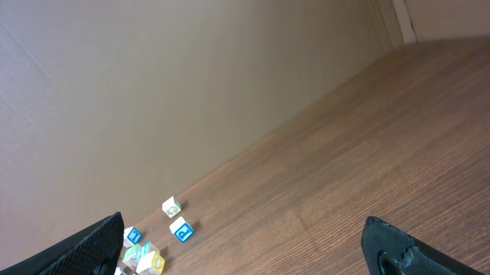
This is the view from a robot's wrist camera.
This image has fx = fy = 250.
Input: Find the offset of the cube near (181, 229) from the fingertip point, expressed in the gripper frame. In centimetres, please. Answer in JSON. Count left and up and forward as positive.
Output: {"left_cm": 11.4, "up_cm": -27.0, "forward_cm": 26.8}
